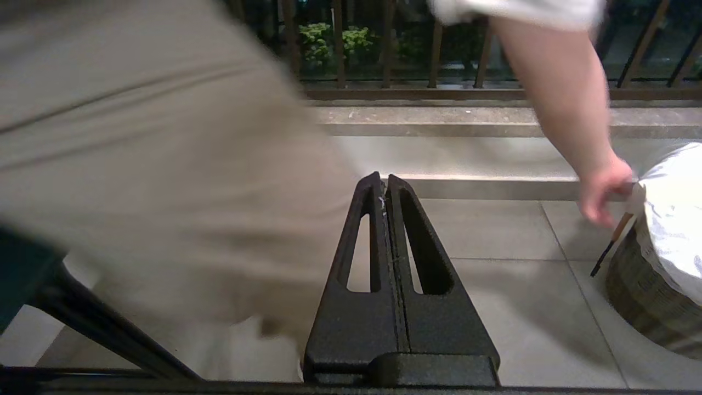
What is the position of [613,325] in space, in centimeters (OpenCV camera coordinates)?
(59.0, 28.7, 79.7)

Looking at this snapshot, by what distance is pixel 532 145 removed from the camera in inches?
39.75

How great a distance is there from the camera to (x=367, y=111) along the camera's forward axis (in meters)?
1.007

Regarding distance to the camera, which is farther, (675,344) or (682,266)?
(675,344)

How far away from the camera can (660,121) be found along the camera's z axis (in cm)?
92.0

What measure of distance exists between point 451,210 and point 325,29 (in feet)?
2.054

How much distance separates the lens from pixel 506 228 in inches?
40.42

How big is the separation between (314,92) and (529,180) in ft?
2.242

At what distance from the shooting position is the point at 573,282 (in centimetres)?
88.5

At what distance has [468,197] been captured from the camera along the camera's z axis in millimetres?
1119

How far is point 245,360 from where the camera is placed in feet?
2.557

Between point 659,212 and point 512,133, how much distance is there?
0.456 metres

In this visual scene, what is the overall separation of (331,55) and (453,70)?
33.8cm

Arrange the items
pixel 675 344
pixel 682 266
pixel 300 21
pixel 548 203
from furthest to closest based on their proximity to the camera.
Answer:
pixel 548 203 > pixel 300 21 > pixel 675 344 > pixel 682 266

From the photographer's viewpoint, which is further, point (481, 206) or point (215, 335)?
point (481, 206)

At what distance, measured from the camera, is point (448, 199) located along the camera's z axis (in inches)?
44.33

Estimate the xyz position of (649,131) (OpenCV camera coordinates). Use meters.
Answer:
(0.773, -0.173, 0.922)

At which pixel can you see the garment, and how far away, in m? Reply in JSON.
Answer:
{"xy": [675, 220], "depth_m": 0.539}
